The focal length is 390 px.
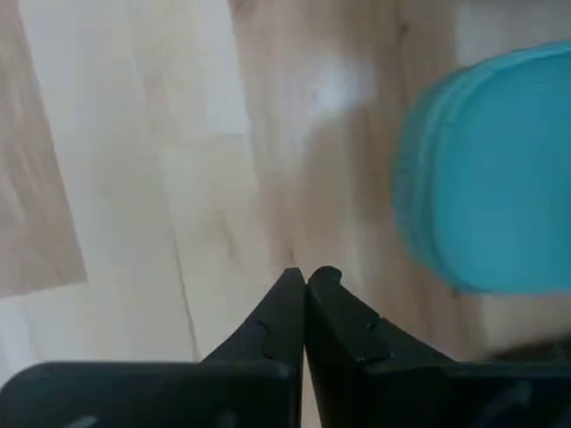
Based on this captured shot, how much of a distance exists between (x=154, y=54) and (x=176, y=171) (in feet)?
0.17

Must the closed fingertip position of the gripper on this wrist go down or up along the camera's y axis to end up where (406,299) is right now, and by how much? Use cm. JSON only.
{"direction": "down", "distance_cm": 2.5}

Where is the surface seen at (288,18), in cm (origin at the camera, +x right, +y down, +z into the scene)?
(0.1, -8.7, 17.2)

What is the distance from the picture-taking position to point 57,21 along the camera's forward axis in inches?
6.18

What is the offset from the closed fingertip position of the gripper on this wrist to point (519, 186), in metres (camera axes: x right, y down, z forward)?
(0.065, -0.027, 0.010)

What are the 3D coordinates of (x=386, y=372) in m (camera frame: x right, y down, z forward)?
(0.014, 0.022, 0.053)

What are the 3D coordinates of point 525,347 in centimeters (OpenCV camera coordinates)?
(10.2, 5.7, 16.9)

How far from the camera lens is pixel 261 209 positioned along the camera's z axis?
18.4cm

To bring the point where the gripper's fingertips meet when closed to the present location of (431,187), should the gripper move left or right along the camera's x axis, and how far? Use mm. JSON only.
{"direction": "right", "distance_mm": 37}

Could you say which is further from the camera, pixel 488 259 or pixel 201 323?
pixel 201 323

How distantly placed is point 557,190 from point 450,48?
90 millimetres

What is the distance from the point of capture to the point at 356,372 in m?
0.06

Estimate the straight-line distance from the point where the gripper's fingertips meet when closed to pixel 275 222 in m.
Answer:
0.08

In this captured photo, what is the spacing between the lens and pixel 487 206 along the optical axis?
0.12 m

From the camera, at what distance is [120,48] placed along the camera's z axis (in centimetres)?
16.3

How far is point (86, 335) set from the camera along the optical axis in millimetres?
179

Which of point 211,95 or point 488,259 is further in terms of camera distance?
point 211,95

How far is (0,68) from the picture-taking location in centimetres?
15.6

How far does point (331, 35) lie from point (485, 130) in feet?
0.31

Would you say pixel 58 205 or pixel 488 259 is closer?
pixel 488 259

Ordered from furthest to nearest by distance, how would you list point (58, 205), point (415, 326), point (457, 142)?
point (415, 326), point (58, 205), point (457, 142)

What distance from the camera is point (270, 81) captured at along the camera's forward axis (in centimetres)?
17.5

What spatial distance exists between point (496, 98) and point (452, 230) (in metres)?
0.04

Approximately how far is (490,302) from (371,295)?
0.183ft

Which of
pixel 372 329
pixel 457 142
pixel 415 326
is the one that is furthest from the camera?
pixel 415 326

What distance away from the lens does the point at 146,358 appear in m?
0.19

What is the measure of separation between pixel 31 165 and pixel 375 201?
159 mm
